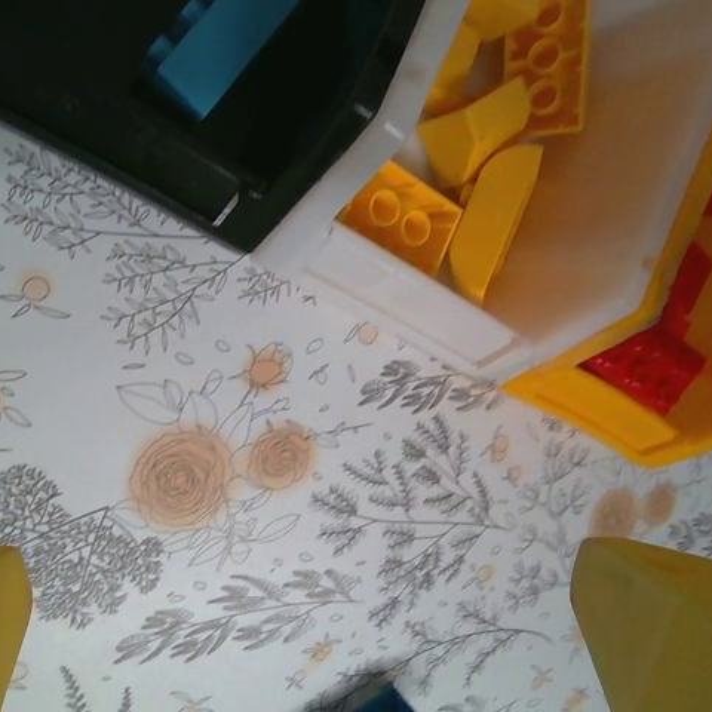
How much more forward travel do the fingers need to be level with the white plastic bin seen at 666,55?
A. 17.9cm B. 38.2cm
A

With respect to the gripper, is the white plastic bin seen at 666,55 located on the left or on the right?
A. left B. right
B

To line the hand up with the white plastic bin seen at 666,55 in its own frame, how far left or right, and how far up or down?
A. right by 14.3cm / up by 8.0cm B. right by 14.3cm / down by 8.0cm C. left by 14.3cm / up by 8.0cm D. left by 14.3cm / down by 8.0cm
A

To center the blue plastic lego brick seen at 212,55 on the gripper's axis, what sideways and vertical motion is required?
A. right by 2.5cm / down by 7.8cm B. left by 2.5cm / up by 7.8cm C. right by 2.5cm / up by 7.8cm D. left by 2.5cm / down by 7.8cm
B

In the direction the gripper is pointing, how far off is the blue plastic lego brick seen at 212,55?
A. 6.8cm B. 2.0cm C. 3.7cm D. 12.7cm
D

